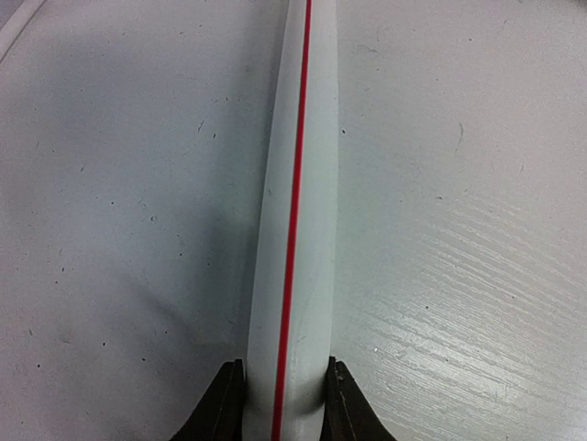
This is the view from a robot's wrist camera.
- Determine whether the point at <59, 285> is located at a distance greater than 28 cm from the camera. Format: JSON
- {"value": false}
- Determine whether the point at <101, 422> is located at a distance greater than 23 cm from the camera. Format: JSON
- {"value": false}
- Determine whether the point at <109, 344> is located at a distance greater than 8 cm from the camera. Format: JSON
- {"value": true}
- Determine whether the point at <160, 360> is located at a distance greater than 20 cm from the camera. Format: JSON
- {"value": false}
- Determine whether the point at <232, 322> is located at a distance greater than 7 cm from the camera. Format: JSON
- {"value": true}
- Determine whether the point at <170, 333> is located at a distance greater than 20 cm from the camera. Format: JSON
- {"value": false}
